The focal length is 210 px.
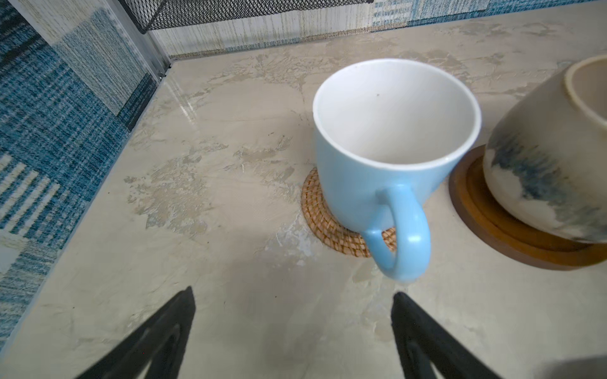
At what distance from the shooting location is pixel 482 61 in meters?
0.289

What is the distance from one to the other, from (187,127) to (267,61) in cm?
17.7

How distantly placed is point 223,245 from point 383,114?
0.567ft

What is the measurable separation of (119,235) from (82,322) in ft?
0.242

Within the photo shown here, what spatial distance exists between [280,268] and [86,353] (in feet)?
0.545

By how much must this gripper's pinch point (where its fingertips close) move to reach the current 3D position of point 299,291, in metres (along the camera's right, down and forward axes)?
(0.004, 0.031, 0.076)

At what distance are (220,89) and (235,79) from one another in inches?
1.20

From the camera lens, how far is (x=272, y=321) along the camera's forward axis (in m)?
0.163

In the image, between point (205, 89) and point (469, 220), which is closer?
point (469, 220)

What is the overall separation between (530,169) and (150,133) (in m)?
0.402

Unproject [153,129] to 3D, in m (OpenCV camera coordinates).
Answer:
(-0.206, -0.075, 0.313)

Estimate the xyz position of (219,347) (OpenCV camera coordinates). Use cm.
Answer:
(-5.5, 11.5, 15.9)

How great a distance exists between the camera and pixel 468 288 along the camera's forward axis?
0.157 meters

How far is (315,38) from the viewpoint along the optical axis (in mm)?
394

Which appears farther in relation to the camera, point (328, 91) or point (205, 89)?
point (205, 89)

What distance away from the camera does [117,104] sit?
0.370 m

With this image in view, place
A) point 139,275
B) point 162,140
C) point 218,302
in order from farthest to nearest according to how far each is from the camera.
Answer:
point 162,140 → point 139,275 → point 218,302

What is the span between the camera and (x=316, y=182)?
22.0 centimetres

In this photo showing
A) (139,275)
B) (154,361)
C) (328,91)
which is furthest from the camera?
(139,275)

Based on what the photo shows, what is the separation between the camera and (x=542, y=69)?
0.865ft

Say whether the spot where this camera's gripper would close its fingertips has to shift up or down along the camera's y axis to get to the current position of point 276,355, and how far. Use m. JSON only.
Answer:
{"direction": "down", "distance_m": 0.065}

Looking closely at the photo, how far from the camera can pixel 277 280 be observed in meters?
0.179

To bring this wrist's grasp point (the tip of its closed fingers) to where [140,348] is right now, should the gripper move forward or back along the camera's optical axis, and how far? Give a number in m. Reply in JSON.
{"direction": "back", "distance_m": 0.033}

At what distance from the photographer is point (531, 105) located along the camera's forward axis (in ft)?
0.435

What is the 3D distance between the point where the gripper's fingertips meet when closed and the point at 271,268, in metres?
0.093

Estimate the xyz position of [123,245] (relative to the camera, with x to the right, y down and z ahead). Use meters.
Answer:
(-0.174, 0.059, 0.217)
